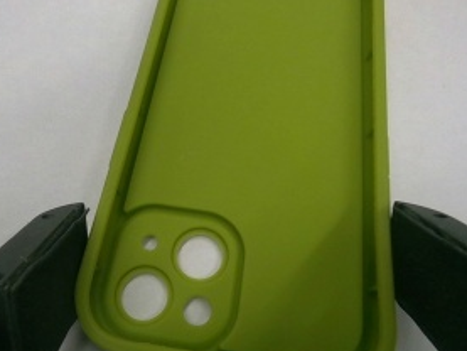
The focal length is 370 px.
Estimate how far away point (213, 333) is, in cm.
8.5
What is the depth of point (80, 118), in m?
0.119
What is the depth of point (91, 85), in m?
0.124
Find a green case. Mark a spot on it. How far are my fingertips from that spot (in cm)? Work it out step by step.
Where the fingertips would meet: at (228, 224), depth ~ 11.4 cm
Green case: at (248, 176), depth ~ 9.8 cm
Forward = object depth - fingertip depth = 9.8 - 11.4 = -1.6 cm
Right of the fingertips ~ 0.4 cm
Down from the fingertips ~ -1.4 cm
Total distance = sqrt(forward**2 + right**2 + down**2) = sqrt((-1.6)**2 + 0.4**2 + (-1.4)**2) = 2.2 cm
